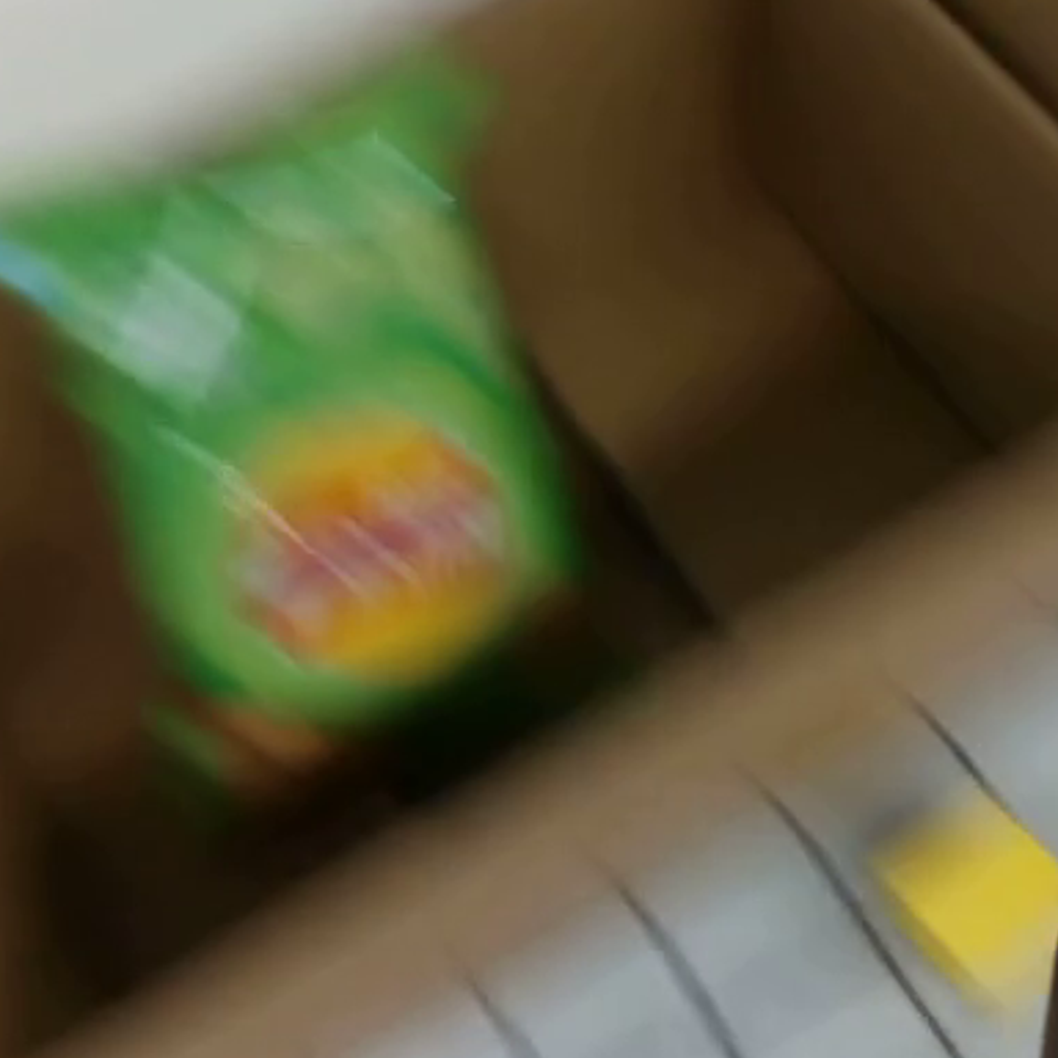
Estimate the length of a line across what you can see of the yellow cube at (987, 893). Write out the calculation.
Actual size ≈ 4.1 cm
Opposite edges: (927, 954), (1040, 841)
Size in pixels = sqrt((1040 - 927)^2 + (954 - 841)^2) = 160 px
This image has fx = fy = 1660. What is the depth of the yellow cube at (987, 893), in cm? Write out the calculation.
Depth = focal length * actual size / size in pixels = 1660 * 4.1 / 160 = 42.5 cm
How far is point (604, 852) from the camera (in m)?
0.39
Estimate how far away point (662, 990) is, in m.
0.47
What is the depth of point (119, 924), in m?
0.51
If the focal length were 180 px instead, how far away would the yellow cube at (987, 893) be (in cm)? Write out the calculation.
Depth = focal length * actual size / size in pixels = 180 * 4.1 / 160 = 4.6 cm
